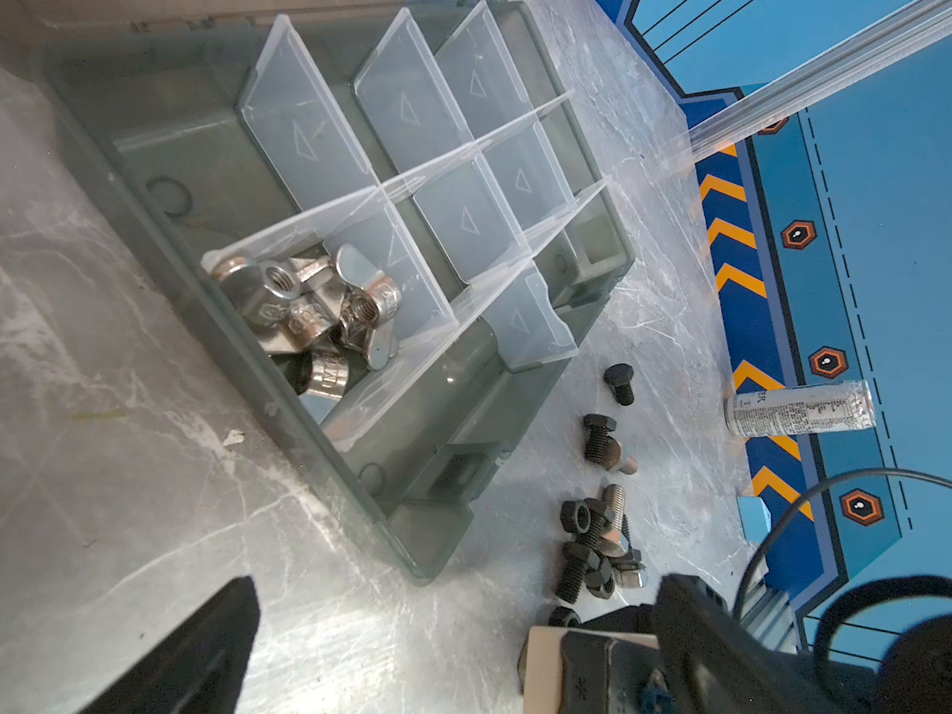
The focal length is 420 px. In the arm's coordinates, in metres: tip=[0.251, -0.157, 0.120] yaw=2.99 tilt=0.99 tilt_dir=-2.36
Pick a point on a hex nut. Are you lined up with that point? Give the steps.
Hex nut: pixel (574, 511)
Where the gripper would land if lowered vertically: (276, 553)
Error right in the image ≈ 0.201 m
Error up in the image ≈ 0.007 m
Image right, in the arm's axes = (cos(yaw), sin(yaw)) = (cos(2.99), sin(2.99)) = (-0.989, 0.151)
Image up, in the arm's axes = (-sin(yaw), cos(yaw)) = (-0.151, -0.989)
Move = error right × image right + error up × image up = 0.201 × (-0.989, 0.151) + 0.007 × (-0.151, -0.989) = (-0.200, 0.023) m
Target = tip + move = (0.251, -0.157) + (-0.200, 0.023) = (0.051, -0.134) m
Length of the move = √((-0.200)² + 0.023²) = 0.201 m
Lined up (within 0.02 m)? 0.201 ≥ 0.02, so no
